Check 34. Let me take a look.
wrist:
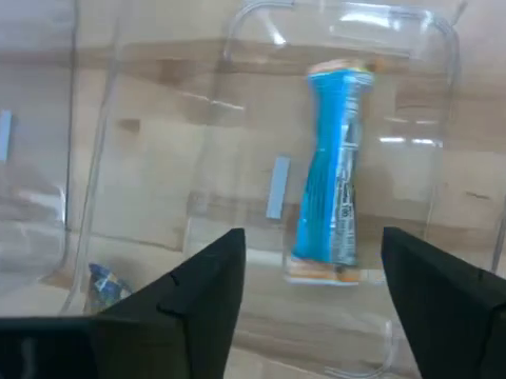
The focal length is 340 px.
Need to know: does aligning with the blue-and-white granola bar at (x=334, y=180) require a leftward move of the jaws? No
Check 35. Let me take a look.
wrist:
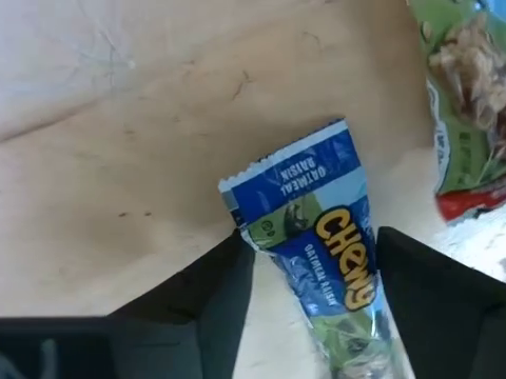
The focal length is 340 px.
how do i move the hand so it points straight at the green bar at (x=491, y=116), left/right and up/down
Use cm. Right by 3.8 centimeters and up by 4.3 centimeters
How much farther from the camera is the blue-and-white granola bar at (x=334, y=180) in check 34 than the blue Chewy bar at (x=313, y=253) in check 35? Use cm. 10.6 centimeters
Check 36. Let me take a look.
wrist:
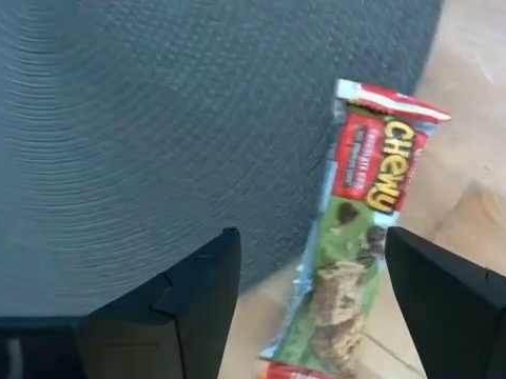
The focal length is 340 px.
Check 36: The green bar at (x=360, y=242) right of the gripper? Yes
